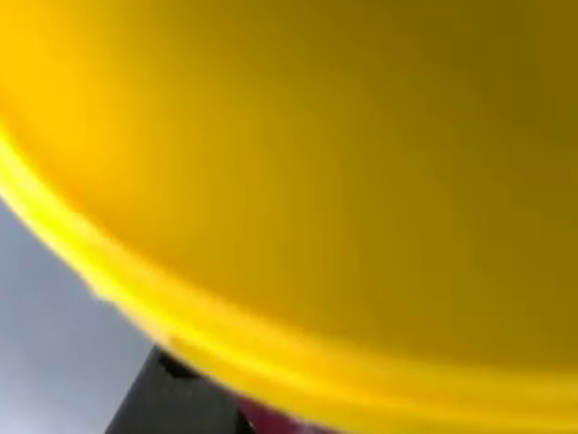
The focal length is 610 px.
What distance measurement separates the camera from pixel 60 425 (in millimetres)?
250

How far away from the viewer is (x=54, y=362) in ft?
0.86

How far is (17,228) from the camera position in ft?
0.96

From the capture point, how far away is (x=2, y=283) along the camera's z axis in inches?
11.07

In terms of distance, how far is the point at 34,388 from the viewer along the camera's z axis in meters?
0.26

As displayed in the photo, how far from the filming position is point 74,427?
24.9 cm

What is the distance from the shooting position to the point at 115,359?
0.26 m

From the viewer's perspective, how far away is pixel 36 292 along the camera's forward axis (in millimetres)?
277
